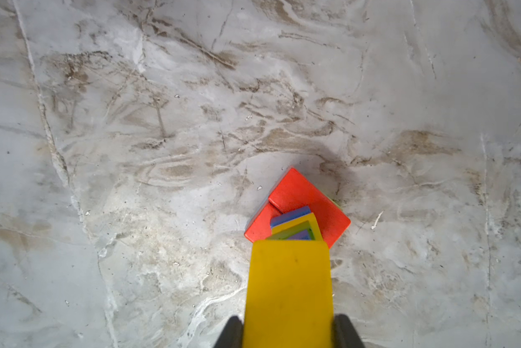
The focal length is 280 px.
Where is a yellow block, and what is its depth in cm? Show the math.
Position in the image: (287, 345)
Opposite edges: (244, 315), (332, 315)
Apparent span = 332 - 244 = 88 px
Physical span ≈ 2.8 cm
Distance = focal length * physical span / apparent span = 280 * 2.8 / 88 = 8.9 cm
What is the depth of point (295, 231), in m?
0.170
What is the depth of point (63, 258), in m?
0.254
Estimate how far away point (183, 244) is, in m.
0.255
